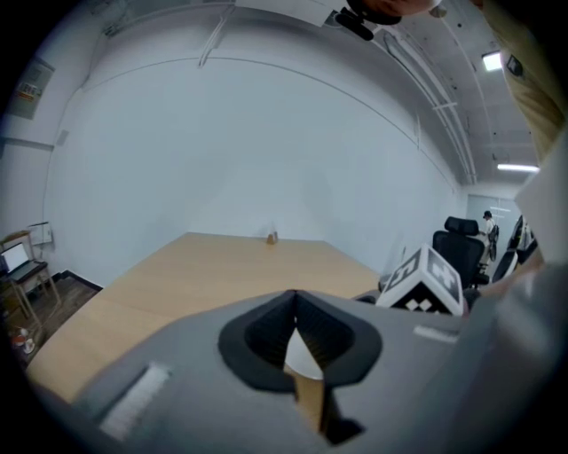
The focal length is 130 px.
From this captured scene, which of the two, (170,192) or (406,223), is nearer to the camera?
(170,192)

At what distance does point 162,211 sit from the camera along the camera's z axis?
0.65 metres

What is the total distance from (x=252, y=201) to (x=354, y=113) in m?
1.16

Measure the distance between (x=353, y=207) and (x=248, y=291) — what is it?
103.0 cm

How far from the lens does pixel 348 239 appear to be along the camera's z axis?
1101mm

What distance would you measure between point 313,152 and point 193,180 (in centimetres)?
80.7

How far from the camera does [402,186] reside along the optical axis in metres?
1.22

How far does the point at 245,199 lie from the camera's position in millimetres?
802

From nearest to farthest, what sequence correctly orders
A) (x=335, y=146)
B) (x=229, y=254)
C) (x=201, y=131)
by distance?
(x=229, y=254), (x=201, y=131), (x=335, y=146)

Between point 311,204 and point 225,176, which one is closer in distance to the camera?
point 225,176

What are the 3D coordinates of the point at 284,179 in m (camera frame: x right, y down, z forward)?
(-0.014, -0.306, 0.845)

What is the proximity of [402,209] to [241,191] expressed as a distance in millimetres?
1713

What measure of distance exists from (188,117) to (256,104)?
17.57 inches

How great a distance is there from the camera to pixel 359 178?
1015 millimetres

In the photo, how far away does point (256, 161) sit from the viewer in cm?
77.3

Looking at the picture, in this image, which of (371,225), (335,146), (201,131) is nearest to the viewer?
(201,131)

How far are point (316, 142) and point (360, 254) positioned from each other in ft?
3.53

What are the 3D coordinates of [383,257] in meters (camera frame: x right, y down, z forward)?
(1.135, 0.368, 1.343)

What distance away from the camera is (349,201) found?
1.03 meters

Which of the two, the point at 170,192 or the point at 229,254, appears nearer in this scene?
the point at 229,254

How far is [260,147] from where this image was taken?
760mm

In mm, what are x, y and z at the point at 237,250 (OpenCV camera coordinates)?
(-234, 116, 609)

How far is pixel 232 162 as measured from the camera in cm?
73.5
